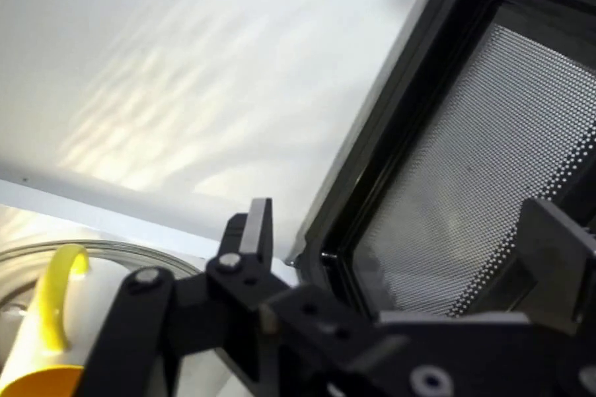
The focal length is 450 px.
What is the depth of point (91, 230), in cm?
35.6
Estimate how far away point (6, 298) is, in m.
0.370
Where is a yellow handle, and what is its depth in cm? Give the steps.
Position in the image: (69, 262)
Endpoints: (44, 346), (71, 244)
Apparent size = √((71 - 44)² + (346 - 244)²) = 106 px
Real size ≈ 6.8 cm
Depth = focal length × real size / apparent size = 450 × 6.8 / 106 = 28.9 cm
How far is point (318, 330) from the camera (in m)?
0.084
